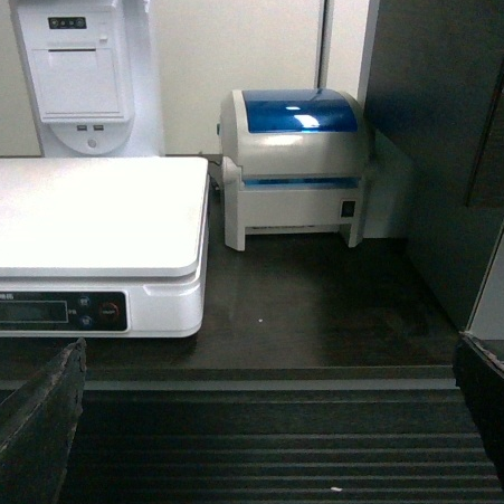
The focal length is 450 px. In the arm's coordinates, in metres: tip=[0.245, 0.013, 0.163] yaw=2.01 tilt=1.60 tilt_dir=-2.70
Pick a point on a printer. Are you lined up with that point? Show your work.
Printer: pixel (295, 145)
Spot straight below the gripper: below the image
Gap right in the image ≈ 0.063 m
Gap up in the image ≈ 0.416 m
Image right, in the arm's axes = (cos(yaw), sin(yaw)) = (cos(2.01), sin(2.01)) = (-0.425, 0.905)
Image up, in the arm's axes = (-sin(yaw), cos(yaw)) = (-0.905, -0.425)
Move = gap right * image right + gap up * image up = 0.063 * (-0.425, 0.905) + 0.416 * (-0.905, -0.425) = (-0.403, -0.120) m
New position = tip + move = (0.245, 0.013) + (-0.403, -0.120) = (-0.158, -0.107) m
Length of the move = sqrt((-0.403)^2 + (-0.120)^2) = 0.420 m
Lined up (within 0.02 m)? 0.420 >= 0.02, so no
